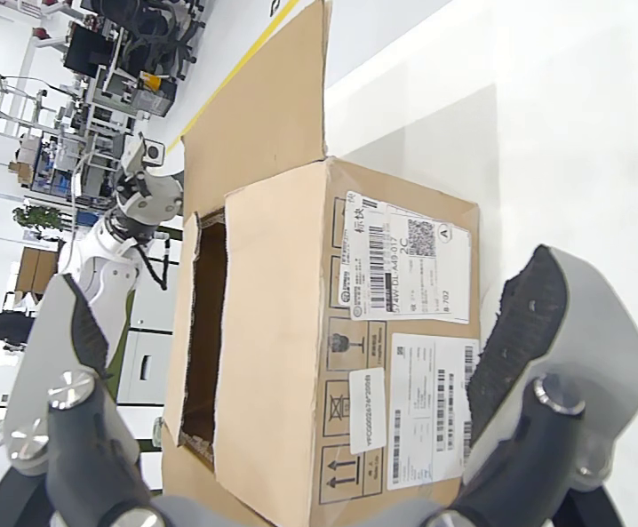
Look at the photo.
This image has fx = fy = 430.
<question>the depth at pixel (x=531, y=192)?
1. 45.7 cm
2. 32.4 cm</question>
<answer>2</answer>
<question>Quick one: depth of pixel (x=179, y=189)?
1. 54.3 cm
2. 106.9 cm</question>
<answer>1</answer>
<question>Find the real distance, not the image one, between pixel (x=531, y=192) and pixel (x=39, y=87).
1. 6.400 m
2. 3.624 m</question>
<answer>1</answer>
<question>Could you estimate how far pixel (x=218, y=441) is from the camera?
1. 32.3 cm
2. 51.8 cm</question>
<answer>1</answer>
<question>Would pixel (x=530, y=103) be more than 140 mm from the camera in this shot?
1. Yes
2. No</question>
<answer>1</answer>
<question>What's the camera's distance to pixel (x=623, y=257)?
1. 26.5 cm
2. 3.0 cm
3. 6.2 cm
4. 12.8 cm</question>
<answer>1</answer>
